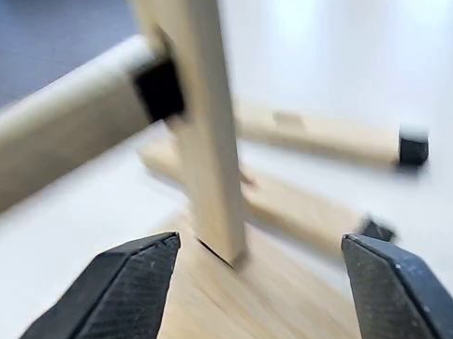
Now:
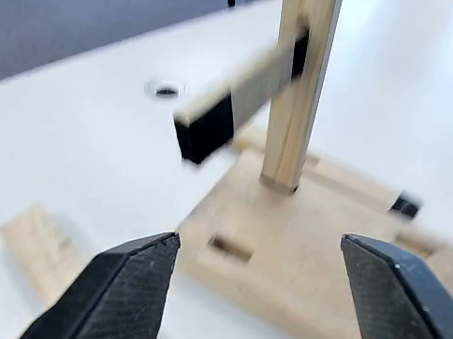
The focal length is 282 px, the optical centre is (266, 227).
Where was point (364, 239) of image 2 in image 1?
on the gripper
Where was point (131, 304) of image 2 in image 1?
on the gripper
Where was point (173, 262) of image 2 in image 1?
on the gripper
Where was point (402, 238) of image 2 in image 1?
hidden
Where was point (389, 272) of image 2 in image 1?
on the gripper
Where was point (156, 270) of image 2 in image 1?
on the gripper
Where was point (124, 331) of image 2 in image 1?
on the gripper
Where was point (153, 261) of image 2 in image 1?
on the gripper
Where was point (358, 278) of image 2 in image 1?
on the gripper
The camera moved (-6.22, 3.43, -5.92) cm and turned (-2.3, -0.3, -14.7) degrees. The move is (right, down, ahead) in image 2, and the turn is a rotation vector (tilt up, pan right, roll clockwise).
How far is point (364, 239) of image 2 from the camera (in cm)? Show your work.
In image 1: it moves with the camera, so can't triangulate
Estimated depth ≈ 9.0 cm
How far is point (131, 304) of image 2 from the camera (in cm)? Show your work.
In image 1: it moves with the camera, so can't triangulate
Estimated depth ≈ 6.8 cm
